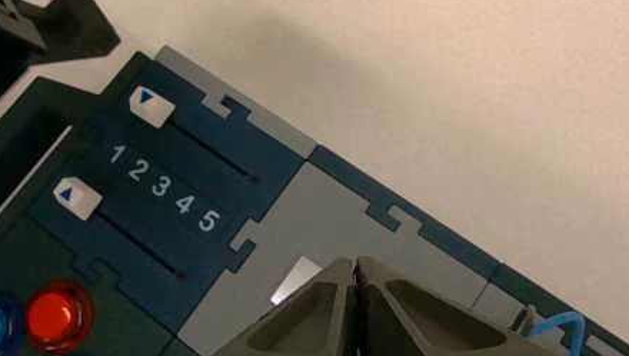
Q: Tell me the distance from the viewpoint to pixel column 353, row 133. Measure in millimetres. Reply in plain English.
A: Around 378 mm.
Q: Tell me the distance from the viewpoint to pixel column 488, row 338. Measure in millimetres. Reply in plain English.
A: Around 79 mm.
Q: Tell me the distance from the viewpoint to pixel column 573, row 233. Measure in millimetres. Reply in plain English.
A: Around 344 mm.
